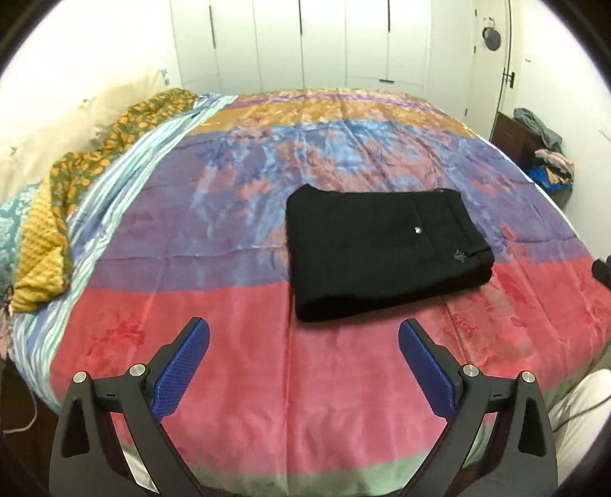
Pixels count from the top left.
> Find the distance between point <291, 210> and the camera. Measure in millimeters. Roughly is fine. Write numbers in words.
three hundred ninety-three millimetres
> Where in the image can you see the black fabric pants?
<386, 252>
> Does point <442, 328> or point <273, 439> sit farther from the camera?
point <442, 328>
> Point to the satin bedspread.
<237, 344>
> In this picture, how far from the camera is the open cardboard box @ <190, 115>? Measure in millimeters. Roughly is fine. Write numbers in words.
no open cardboard box in view
